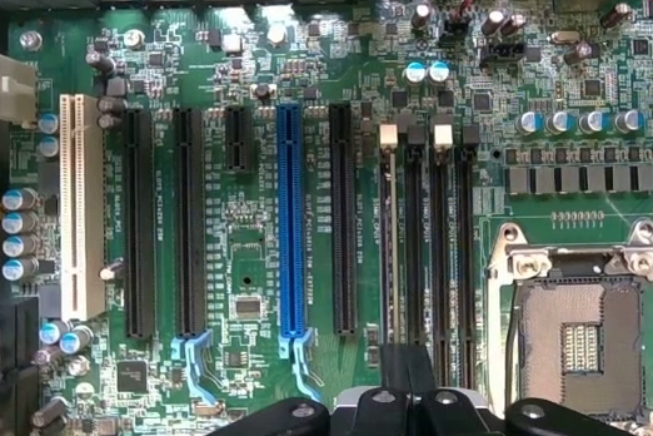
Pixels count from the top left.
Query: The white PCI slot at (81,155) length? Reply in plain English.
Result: The length of the white PCI slot at (81,155) is about 8.5 centimeters.
